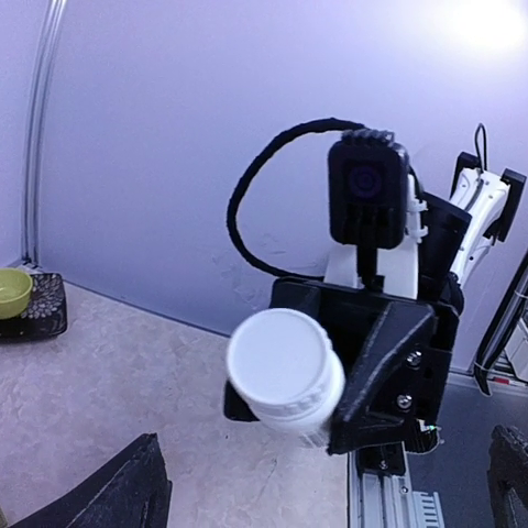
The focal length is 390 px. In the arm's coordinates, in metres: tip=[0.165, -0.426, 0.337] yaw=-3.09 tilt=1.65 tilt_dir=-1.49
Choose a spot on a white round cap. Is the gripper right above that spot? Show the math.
White round cap: at (281, 352)
Where the gripper would land: below the picture
Offset right in the picture ≈ -0.017 m
Offset up in the picture ≈ 0.020 m
Picture right, in the arm's axes = (cos(yaw), sin(yaw)) = (cos(-3.09), sin(-3.09)) = (-0.999, -0.052)
Picture up, in the arm's axes = (-sin(yaw), cos(yaw)) = (0.052, -0.999)
Move = offset right · picture right + offset up · picture up = -0.017 · (-0.999, -0.052) + 0.020 · (0.052, -0.999) = (0.018, -0.019) m
Goal = tip + move = (0.165, -0.426) + (0.018, -0.019) = (0.183, -0.445) m
Distance to move = √(0.018² + (-0.019)²) = 0.026 m
Lined up (within 0.02 m)? 0.026 ≥ 0.02, so no
